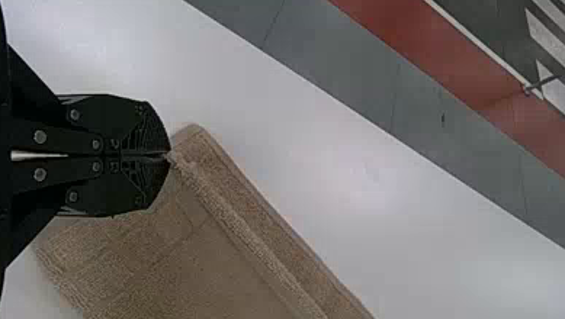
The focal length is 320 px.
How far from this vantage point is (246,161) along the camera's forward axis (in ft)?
1.052

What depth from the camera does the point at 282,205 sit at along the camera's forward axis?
1.062 feet

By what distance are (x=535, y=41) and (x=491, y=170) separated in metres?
2.470

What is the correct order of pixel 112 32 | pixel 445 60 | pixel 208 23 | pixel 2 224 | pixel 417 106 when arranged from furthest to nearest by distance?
pixel 445 60, pixel 417 106, pixel 208 23, pixel 112 32, pixel 2 224

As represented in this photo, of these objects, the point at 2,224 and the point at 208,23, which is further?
the point at 208,23

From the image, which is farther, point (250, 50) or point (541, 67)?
point (541, 67)

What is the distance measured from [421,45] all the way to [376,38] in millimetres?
468

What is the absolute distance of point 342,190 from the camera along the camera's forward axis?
0.367m

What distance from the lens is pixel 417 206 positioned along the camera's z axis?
41.9cm

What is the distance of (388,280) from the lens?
1.165ft

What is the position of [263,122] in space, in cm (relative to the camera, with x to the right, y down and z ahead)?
(-2.1, -4.1, 34.8)

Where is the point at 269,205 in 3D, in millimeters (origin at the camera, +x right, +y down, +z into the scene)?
(-13, 45, 310)

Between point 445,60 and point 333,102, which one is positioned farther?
point 445,60

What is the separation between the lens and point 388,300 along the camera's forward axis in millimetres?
345

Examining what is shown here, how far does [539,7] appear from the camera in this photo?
413.8cm

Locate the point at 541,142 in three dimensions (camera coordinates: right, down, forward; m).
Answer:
(2.152, -0.140, 2.649)

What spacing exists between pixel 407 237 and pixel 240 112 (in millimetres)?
253

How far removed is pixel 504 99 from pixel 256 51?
2.951 m

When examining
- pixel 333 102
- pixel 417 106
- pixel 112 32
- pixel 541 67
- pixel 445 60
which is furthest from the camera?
pixel 541 67

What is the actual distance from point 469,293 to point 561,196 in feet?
9.255

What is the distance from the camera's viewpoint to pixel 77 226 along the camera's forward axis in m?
0.230

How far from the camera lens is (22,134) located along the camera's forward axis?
0.341 ft

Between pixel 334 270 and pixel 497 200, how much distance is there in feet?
7.068
